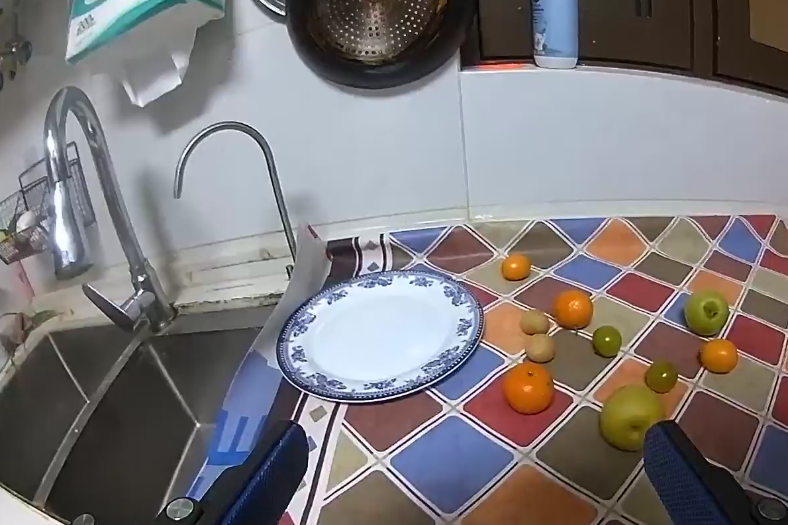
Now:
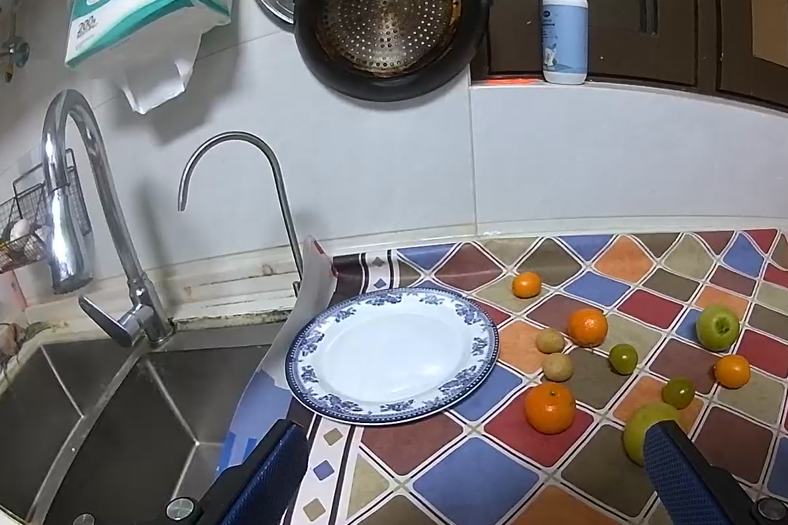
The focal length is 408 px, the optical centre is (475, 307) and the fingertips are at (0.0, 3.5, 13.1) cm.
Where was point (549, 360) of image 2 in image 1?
[532, 341]
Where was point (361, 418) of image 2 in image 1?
[345, 395]
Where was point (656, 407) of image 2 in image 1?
[637, 389]
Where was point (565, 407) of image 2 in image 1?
[542, 387]
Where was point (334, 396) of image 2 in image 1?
[321, 374]
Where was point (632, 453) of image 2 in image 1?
[608, 435]
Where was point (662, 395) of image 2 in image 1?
[645, 378]
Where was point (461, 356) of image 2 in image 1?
[446, 336]
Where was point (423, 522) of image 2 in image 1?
[398, 497]
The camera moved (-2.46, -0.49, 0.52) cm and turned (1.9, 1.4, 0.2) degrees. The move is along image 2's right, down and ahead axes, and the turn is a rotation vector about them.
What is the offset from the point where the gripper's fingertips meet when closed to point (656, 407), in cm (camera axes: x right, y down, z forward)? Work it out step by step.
In image 1: (637, 389)
Lens distortion: too large to triangulate
Depth by eye ≈ 28.0 cm
Right of the camera ≈ 13.7 cm
Down from the camera ≈ 7.6 cm
From the fingertips = (right, down, depth) - fingertips = (13.7, 7.6, 28.0) - (0.0, 3.5, 13.1) = (13.7, 4.1, 14.9) cm
If I closed now, would that point be between the fingertips? no
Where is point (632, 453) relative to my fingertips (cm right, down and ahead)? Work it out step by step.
In image 1: (608, 435)
Lens distortion: too large to triangulate
Depth by eye ≈ 27.5 cm
Right of the camera ≈ 11.7 cm
Down from the camera ≈ 11.0 cm
From the fingertips = (right, down, depth) - fingertips = (11.7, 11.0, 27.5) - (0.0, 3.5, 13.1) = (11.7, 7.5, 14.4) cm
If I closed now, would that point be between the fingertips? no
